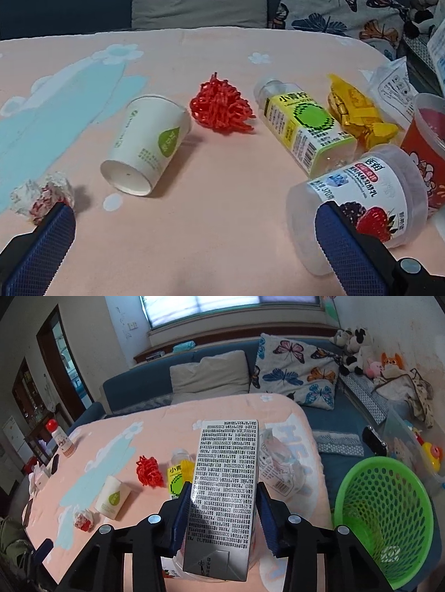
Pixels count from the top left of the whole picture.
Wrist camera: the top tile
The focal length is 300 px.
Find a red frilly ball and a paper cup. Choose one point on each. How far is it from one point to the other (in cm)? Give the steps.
Red frilly ball: at (220, 106), depth ~ 32.3 cm
Paper cup: at (147, 145), depth ~ 26.1 cm
Offset across the image ~ 7.9 cm
Depth offset = 32.3 - 26.1 = 6.2 cm
Distance = sqrt(offset across the image**2 + depth offset**2) = sqrt(7.9**2 + 6.2**2) = 10.0 cm
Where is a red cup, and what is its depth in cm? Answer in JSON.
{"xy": [437, 159], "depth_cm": 15.9}
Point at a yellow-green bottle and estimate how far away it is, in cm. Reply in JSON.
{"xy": [301, 125], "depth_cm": 28.7}
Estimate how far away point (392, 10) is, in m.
1.05
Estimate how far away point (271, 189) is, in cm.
27.9
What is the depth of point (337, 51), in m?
0.53
